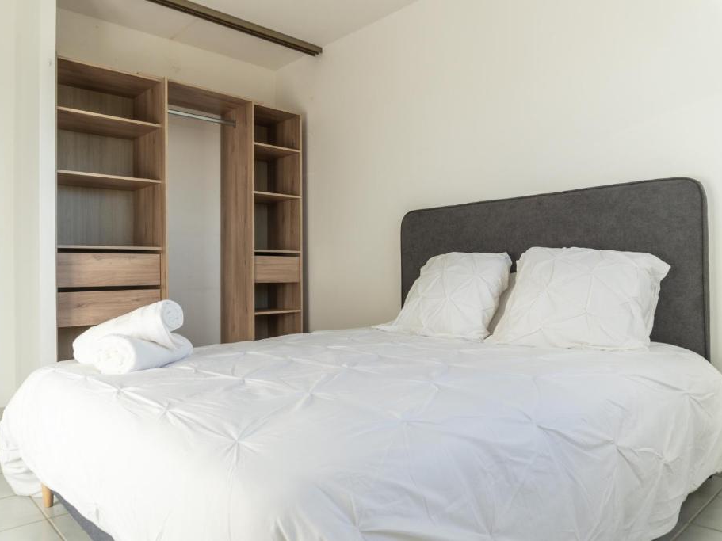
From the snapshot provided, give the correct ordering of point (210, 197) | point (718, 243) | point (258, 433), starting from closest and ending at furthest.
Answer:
point (258, 433) → point (718, 243) → point (210, 197)

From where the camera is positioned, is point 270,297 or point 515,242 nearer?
point 515,242

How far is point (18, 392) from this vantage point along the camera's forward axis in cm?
191

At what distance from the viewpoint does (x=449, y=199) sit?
3.29 meters

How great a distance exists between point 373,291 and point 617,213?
169 cm

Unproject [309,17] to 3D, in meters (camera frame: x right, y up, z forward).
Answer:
(-0.34, 1.67, 3.63)

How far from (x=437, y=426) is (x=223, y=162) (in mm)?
3457

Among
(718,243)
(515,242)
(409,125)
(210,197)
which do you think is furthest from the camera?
(210,197)

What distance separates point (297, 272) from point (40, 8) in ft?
7.45

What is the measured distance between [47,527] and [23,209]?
2041mm

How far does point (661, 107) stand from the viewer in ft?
7.97

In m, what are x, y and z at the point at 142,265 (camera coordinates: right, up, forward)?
(-1.33, 0.03, 3.33)

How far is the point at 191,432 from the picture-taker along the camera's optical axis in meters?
1.14

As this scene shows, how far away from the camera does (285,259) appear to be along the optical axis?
161 inches

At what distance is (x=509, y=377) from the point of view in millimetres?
1574

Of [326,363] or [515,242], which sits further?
[515,242]

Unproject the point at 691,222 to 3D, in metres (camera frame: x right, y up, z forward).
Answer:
(1.33, 0.19, 2.26)

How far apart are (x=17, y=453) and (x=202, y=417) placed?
3.98 ft

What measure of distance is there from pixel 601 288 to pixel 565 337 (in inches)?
9.6

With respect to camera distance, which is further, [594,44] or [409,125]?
[409,125]

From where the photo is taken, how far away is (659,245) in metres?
2.35

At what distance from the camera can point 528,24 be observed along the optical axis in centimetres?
289

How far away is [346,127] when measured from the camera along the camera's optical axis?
3936 millimetres
